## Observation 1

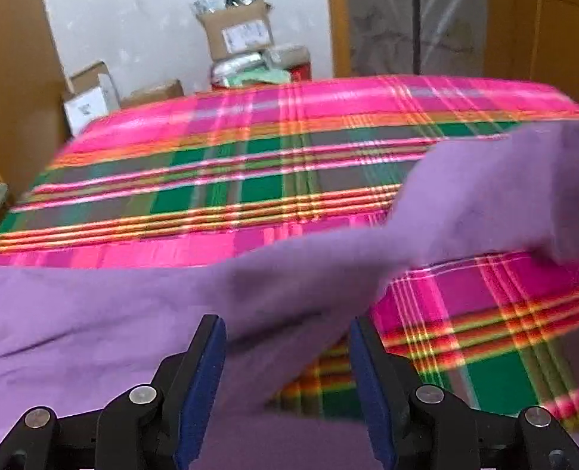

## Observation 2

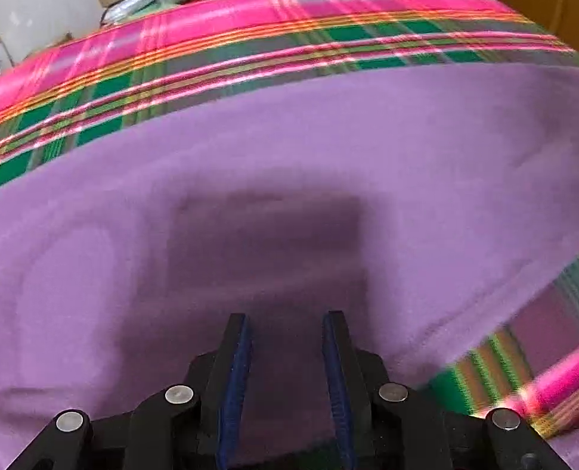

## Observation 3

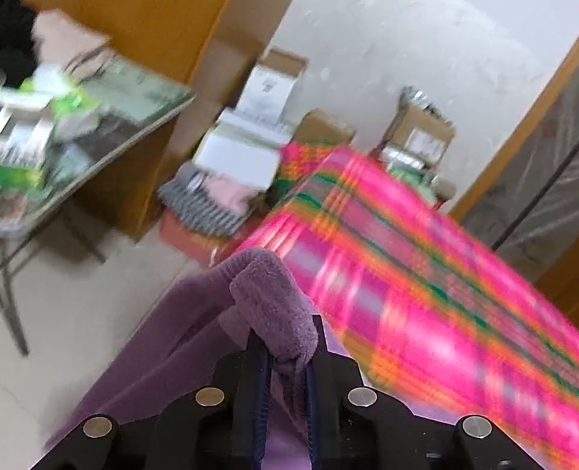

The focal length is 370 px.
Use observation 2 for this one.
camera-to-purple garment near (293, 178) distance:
7 inches
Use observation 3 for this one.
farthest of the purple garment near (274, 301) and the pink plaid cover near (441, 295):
The pink plaid cover
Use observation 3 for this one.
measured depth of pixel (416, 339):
14 inches
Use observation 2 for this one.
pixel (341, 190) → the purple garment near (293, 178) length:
1 inch
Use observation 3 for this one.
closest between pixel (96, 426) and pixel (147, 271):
Pixel (96, 426)
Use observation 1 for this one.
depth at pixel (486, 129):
14 inches
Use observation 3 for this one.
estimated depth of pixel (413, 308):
15 inches
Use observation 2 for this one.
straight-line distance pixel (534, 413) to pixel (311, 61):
10 inches
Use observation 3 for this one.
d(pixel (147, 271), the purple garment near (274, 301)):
44 inches
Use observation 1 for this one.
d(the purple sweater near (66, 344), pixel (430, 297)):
9 inches
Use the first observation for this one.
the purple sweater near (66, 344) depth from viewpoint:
7 inches
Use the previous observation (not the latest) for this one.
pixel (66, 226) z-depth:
6 inches
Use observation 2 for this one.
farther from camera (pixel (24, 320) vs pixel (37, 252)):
Pixel (37, 252)
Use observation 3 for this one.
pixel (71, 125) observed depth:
19 inches
